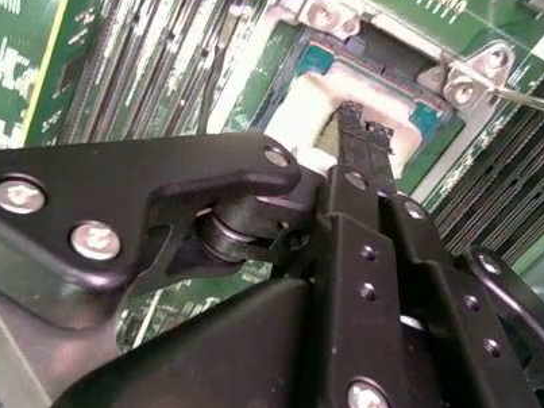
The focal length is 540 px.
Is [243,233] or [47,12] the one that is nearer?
[243,233]

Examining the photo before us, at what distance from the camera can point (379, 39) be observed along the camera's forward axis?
0.148 m

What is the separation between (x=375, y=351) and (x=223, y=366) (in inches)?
0.78

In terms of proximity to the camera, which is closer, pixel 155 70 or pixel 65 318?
pixel 65 318

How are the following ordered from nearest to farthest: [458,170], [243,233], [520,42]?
[243,233], [520,42], [458,170]

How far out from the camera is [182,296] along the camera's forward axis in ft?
0.702

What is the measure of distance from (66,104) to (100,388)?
119 mm

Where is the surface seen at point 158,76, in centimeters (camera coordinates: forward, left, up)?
(15.9, 3.3, 3.8)

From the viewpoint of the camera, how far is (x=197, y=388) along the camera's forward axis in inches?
2.47

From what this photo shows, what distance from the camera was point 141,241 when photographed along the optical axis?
0.250 ft

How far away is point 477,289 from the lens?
0.318 ft

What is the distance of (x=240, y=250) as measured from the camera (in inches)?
4.34

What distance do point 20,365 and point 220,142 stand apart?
0.056m

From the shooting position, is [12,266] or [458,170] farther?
[458,170]

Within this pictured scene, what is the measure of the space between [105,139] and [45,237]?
0.356 ft

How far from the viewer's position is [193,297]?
21.4 centimetres

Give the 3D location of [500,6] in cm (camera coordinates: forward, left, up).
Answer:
(14.1, -6.3, 5.5)

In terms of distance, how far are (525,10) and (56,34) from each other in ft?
0.398

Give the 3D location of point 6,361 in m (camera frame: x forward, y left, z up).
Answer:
(0.067, 0.032, -0.019)

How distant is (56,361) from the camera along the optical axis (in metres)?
0.066

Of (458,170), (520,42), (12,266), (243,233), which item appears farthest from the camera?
(458,170)

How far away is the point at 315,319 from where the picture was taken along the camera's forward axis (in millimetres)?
77

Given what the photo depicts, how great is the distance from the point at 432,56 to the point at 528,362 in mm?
82
